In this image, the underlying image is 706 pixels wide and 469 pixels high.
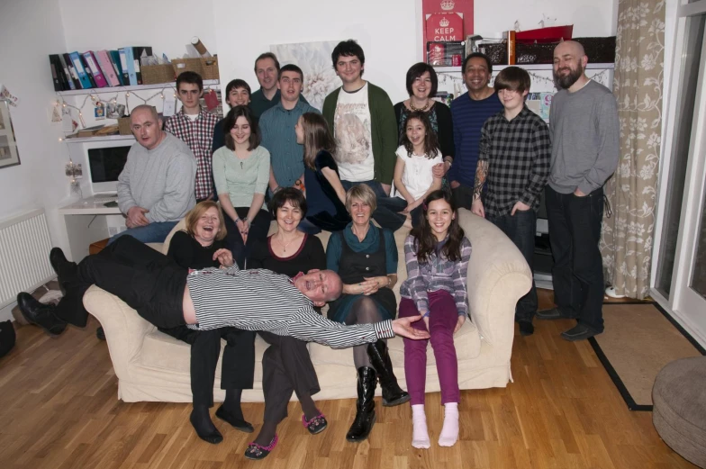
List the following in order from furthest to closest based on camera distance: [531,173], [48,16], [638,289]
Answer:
[48,16] → [638,289] → [531,173]

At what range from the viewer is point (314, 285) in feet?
9.53

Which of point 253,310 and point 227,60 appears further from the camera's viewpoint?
point 227,60

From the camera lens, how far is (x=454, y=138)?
3.99 m

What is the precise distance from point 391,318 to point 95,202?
3.26 m

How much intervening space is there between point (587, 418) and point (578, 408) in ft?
0.29

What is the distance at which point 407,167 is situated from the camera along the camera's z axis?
382 cm

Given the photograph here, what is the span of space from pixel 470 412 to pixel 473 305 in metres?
0.55

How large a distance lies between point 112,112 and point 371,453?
4.17 m

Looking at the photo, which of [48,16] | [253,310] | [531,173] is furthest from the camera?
[48,16]

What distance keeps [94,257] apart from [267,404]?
3.94ft

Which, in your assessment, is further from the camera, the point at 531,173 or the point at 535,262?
the point at 535,262

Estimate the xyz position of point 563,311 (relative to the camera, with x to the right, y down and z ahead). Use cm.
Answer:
(144, 52, 394)

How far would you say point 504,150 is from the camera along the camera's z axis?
352cm

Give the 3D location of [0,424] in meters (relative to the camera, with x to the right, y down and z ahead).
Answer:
(-1.88, 1.02, 3.08)

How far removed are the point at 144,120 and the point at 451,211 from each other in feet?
6.95

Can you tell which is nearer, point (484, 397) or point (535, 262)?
point (484, 397)

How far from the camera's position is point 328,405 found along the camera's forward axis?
3.11m

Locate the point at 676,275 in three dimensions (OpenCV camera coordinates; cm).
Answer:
(220, 28, 392)

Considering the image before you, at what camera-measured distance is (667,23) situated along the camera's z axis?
155 inches

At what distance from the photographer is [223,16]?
4.50m

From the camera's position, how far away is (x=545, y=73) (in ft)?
15.3

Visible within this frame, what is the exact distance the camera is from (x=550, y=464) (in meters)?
2.55
